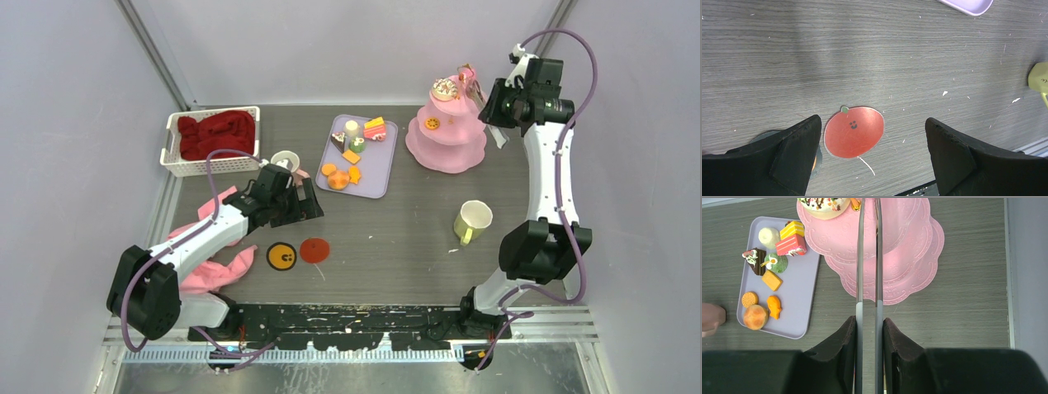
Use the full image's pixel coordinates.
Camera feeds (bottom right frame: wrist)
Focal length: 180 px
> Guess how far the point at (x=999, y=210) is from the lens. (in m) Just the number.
0.378
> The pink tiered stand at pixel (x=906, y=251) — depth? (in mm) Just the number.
292
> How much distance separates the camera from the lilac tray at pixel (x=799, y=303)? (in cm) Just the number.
46.4
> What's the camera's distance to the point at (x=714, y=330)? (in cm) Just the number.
44.6
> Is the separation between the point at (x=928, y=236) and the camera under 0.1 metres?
No.
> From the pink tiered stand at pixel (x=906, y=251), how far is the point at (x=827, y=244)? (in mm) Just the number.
132
